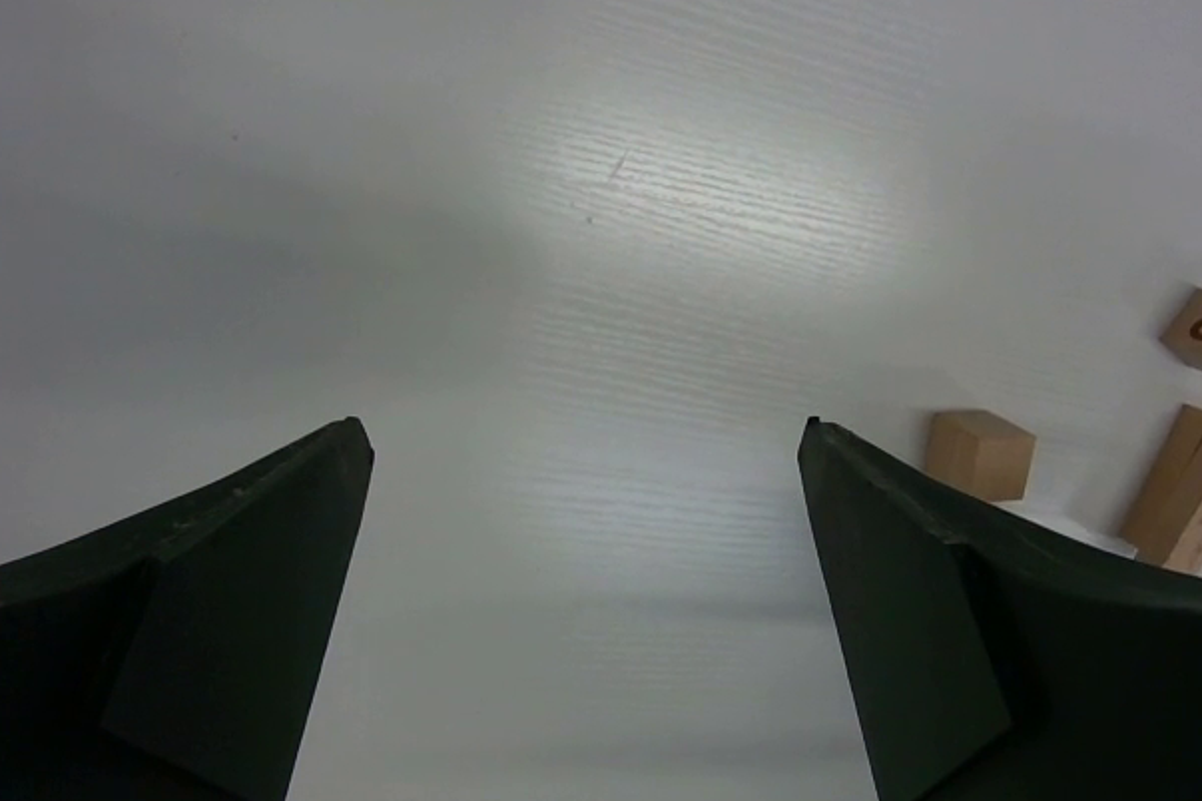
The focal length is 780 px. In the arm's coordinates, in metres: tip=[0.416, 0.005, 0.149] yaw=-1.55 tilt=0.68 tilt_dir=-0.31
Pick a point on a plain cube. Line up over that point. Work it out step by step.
Plain cube: at (977, 451)
Going straight down, the gripper lands at: (498, 303)
Gap right in the picture ≈ 0.190 m
Gap up in the picture ≈ -0.068 m
Picture right, in the arm's axes = (cos(yaw), sin(yaw)) = (cos(-1.55), sin(-1.55)) = (0.021, -1.000)
Picture up, in the arm's axes = (-sin(yaw), cos(yaw)) = (1.000, 0.021)
Move = gap right × picture right + gap up × picture up = 0.190 × (0.021, -1.000) + (-0.068) × (1.000, 0.021) = (-0.064, -0.191) m
Target = tip + move = (0.416, 0.005) + (-0.064, -0.191) = (0.352, -0.186) m
Distance to move = √((-0.064)² + (-0.191)²) = 0.201 m
Lined up already (within 0.02 m)? 0.201 ≥ 0.02, so no
